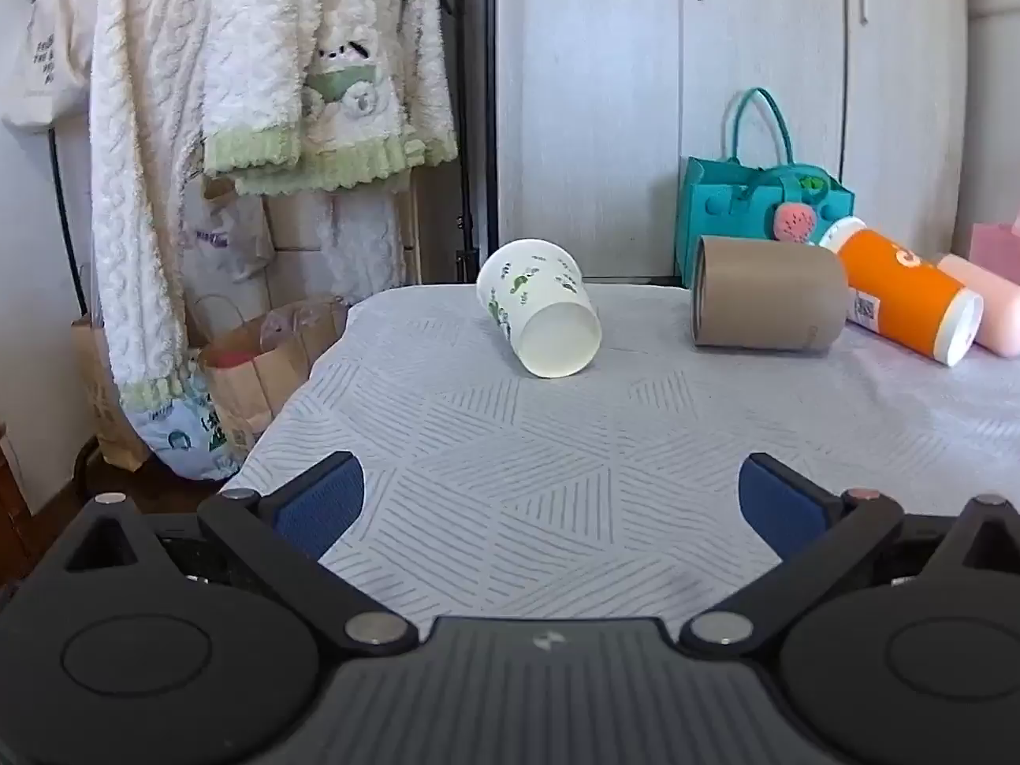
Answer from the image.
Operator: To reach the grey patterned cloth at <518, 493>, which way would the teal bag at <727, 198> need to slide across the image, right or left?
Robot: Left.
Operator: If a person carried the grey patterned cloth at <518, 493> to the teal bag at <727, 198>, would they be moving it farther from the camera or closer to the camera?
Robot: Farther.
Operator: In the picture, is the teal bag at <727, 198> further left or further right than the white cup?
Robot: Right.
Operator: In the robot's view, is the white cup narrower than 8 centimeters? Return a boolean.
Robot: True
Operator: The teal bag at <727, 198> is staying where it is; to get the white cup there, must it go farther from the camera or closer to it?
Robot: Farther.
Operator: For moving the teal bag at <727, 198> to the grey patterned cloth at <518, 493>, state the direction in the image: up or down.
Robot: Down.
